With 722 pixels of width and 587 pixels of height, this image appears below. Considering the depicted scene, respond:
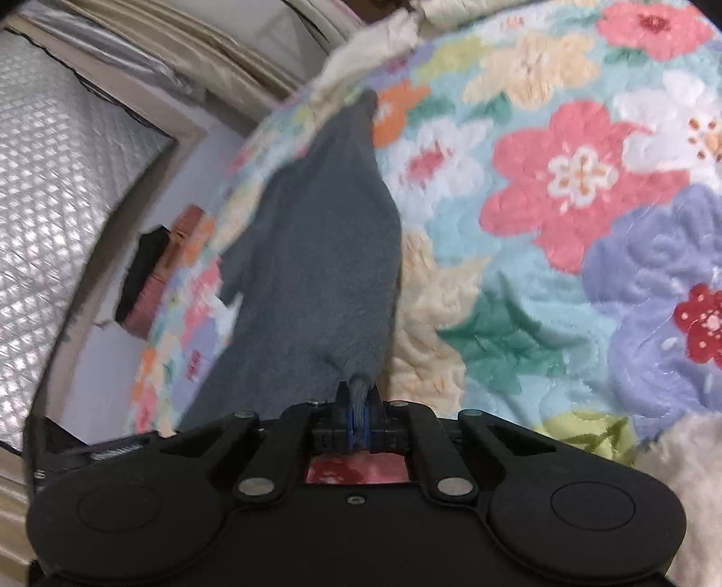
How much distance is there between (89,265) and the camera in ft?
2.988

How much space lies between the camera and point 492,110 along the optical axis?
25.5 cm

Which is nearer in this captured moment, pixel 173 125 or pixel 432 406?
pixel 432 406

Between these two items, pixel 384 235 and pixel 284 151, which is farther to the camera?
pixel 284 151

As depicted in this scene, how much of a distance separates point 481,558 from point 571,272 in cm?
15.3

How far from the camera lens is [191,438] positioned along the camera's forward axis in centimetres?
7.5

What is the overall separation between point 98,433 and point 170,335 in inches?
25.57

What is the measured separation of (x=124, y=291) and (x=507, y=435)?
111.6 centimetres

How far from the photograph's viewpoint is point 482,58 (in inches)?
12.06

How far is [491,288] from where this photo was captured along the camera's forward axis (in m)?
0.171

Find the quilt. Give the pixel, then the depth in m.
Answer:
(564,180), 0.182 m

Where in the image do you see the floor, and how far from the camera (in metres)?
[96,374], 0.891 metres

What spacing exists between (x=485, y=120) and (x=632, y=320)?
0.223 meters

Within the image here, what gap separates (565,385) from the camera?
13.3 centimetres

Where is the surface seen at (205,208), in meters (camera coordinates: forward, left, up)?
(1.296, 0.641, 0.455)

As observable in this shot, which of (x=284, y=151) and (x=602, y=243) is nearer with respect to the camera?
(x=602, y=243)

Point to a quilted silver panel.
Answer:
(59, 180)

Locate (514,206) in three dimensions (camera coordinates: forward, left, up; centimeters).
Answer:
(20.5, -11.0, 7.5)

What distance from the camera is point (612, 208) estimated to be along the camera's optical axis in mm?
148

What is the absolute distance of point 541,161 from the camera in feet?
0.658
